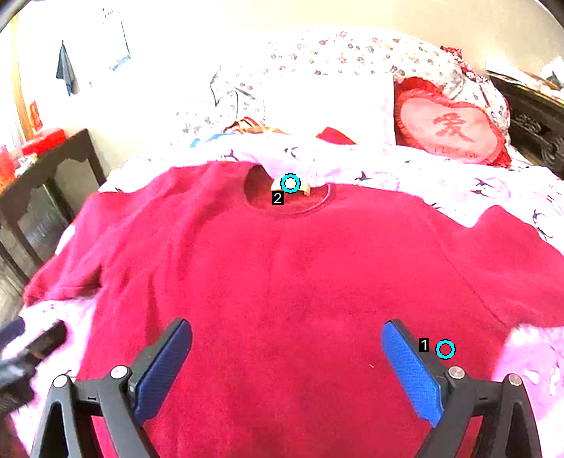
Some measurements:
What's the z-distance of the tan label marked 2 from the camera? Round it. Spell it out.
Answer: Eleven inches.
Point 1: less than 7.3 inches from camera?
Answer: Yes.
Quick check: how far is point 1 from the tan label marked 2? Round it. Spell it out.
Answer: Nine inches.
